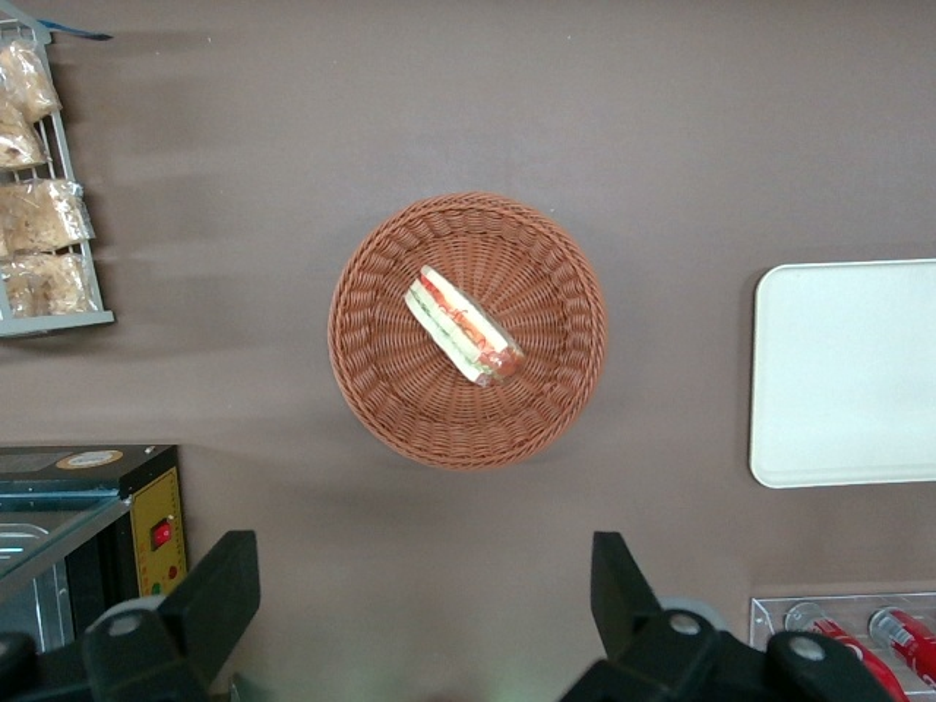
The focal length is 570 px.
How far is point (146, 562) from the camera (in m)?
0.588
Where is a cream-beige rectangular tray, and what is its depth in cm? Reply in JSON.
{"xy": [843, 394], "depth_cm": 64.9}
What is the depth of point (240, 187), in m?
0.602
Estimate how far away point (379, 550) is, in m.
0.665
